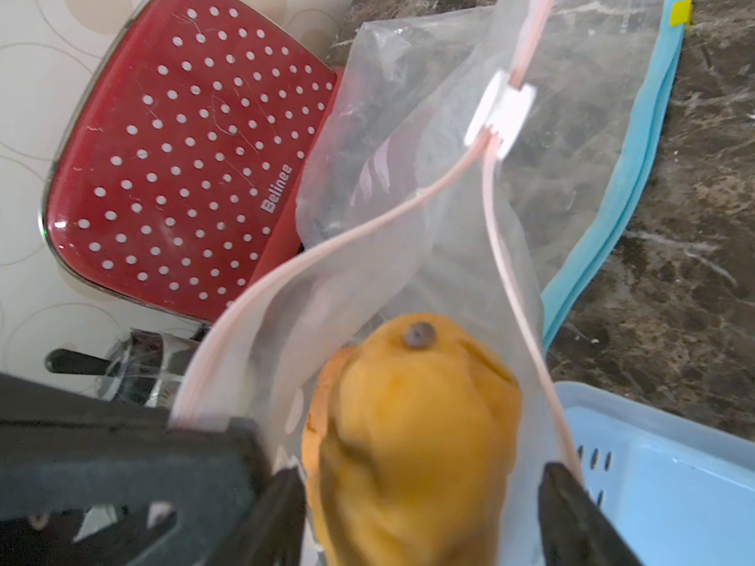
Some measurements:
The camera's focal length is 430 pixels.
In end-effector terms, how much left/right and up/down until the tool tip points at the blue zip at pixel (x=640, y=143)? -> Right 11.8cm, then up 3.0cm
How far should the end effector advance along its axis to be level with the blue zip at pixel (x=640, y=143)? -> About 17.1cm
